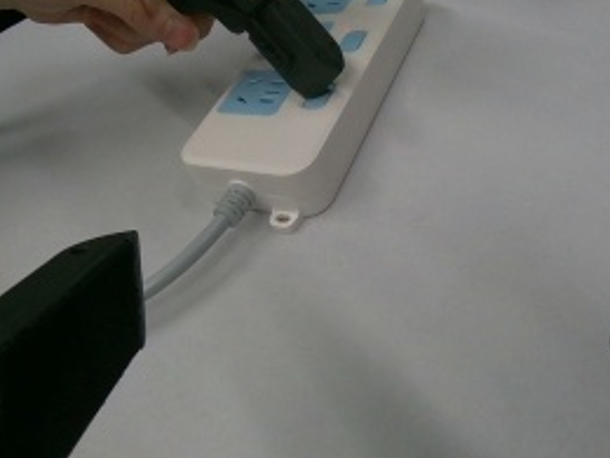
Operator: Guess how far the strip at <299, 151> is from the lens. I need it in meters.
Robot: About 0.21 m.
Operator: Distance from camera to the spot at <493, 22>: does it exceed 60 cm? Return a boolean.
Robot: False
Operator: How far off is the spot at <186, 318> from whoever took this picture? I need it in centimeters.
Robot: About 21 cm.
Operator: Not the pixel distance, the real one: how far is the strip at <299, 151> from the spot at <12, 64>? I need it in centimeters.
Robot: About 37 cm.
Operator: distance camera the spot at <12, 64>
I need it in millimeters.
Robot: About 454 mm.
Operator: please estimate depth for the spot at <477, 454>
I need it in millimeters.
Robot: About 146 mm.
